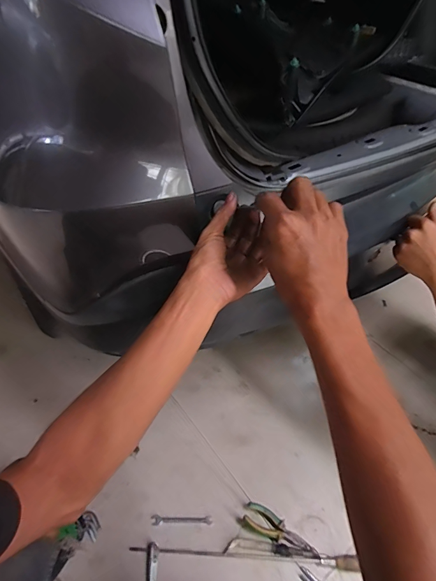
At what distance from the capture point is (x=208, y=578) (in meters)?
0.703

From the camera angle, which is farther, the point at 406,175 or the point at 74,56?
the point at 406,175

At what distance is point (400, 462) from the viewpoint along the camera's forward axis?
246 mm

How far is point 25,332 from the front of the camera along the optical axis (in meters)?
1.022

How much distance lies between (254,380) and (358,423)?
2.530 ft

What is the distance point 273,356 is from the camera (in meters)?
1.036

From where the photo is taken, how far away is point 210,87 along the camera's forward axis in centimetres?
41.7

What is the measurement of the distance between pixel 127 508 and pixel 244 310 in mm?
559

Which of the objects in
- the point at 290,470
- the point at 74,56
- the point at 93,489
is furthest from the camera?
the point at 290,470

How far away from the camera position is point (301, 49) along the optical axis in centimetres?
87.1

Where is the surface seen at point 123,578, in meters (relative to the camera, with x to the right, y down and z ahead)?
(-0.183, 0.560, 0.699)

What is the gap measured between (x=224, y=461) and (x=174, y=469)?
122mm

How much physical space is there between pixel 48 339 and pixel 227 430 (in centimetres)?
55.1

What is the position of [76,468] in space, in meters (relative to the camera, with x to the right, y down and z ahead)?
(-0.139, 0.174, 0.351)

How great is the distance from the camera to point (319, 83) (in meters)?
0.822

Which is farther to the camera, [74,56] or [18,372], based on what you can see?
[18,372]

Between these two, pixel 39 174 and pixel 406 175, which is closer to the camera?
pixel 39 174

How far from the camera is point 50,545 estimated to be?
474 millimetres

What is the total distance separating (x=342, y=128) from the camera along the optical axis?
35.77 inches

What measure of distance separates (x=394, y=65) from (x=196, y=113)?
96.2 cm

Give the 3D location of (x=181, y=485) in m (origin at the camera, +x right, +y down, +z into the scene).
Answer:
(-0.084, 0.453, 0.836)

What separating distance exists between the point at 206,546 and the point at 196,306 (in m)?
0.621

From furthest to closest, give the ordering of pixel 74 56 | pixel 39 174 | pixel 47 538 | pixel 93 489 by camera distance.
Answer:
1. pixel 74 56
2. pixel 47 538
3. pixel 39 174
4. pixel 93 489
